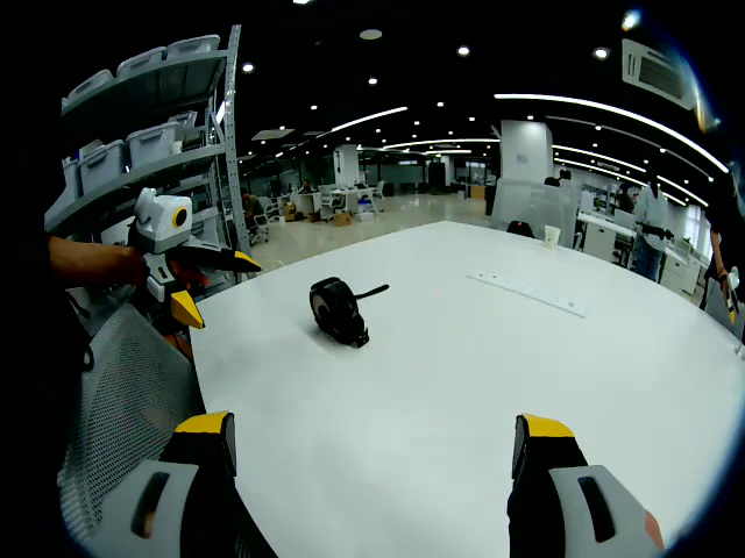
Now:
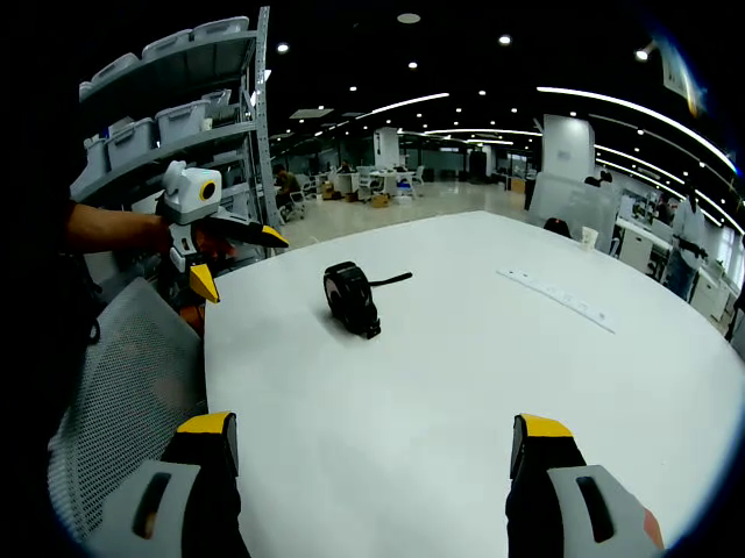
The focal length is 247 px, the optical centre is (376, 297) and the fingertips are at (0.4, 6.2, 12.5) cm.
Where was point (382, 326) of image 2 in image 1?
[369, 335]
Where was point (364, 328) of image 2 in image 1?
[354, 338]
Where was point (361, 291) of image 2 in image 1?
[348, 303]
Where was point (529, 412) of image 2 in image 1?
[528, 412]
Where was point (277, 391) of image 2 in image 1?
[270, 405]
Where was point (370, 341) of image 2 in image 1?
[360, 350]
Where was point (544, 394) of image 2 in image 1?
[529, 390]
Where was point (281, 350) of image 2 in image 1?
[275, 366]
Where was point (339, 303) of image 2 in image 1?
[327, 317]
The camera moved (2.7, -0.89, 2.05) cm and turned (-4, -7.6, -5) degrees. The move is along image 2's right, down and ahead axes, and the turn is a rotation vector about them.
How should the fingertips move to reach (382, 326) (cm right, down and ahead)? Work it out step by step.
Match in image 1: (369, 335)
Lens distortion: small
With the camera's turn undone = (369, 335) rotated by (4, 7.6, 5) degrees = (399, 318)
Shift in x = 399 − 382 = 17 px
Pixels from centre = 399 − 376 = 23 px
Depth = (focal length × move right − pixels from centre × move ahead) ÷ shift = (247 × 2.7 − 23 × 2.05) ÷ 17 = (666.9 − 47.15) ÷ 17 = 619.75 ÷ 17 = 36.5 cm
Right of the camera = (x − centre x) × depth ÷ focal length = (382 − 376) × 36.5 ÷ 247 = 0.9 cm
Down from the camera = (y − centre y) × depth ÷ focal length = (326 − 297) × 36.5 ÷ 247 = 4.3 cm
From the fingertips = (right, down, depth) − fingertips = (0.9, 4.3, 36.5) − (0.4, 6.2, 12.5) = (0.5, -1.9, 24.0) cm
Between the fingers? no
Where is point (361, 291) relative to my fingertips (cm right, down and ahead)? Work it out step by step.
Match in image 1: (348, 303)
Lens distortion: small
With the camera's turn undone = (348, 303) rotated by (4, 7.6, 5) degrees = (381, 285)
Shift in x = 381 − 361 = 20 px
Pixels from centre = 381 − 376 = 5 px
Depth = (focal length × move right − pixels from centre × move ahead) ÷ shift = (247 × 2.7 − 5 × 2.05) ÷ 20 = (666.9 − 10.25) ÷ 20 = 656.65 ÷ 20 = 32.8 cm
Right of the camera = (x − centre x) × depth ÷ focal length = (361 − 376) × 32.8 ÷ 247 = -2.0 cm
Down from the camera = (y − centre y) × depth ÷ focal length = (291 − 297) × 32.8 ÷ 247 = -0.8 cm
From the fingertips = (right, down, depth) − fingertips = (-2.0, -0.8, 32.8) − (0.4, 6.2, 12.5) = (-2.4, -7.0, 20.3) cm
Between the fingers? no
